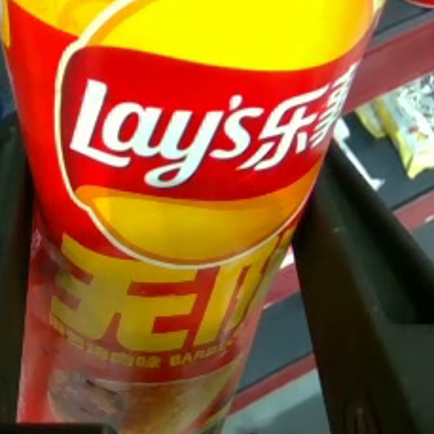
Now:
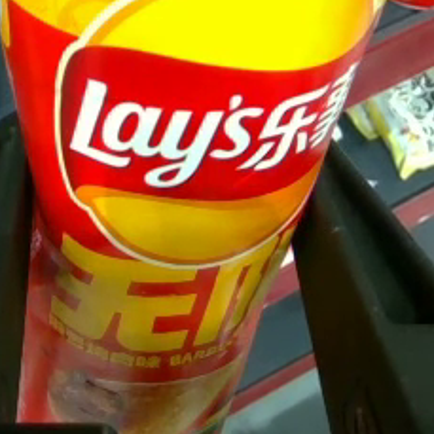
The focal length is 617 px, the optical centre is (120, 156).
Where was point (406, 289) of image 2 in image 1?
on the gripper
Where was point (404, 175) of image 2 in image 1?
[412, 174]
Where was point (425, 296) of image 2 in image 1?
on the gripper
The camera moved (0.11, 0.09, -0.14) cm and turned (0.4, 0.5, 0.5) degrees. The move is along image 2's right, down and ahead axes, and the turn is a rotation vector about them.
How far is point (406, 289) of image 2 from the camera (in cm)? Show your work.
Match in image 1: it moves with the camera, so can't triangulate
Depth by eye ≈ 8.3 cm
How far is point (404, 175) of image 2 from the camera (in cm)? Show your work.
Match in image 1: (412, 174)
Lens distortion: small
With the camera's turn undone = (412, 174) rotated by (-0.4, -0.5, -0.5) degrees = (406, 176)
Parallax in x = 406 - 404 = 2 px, too small to triangulate
Depth by eye ≈ 81.7 cm
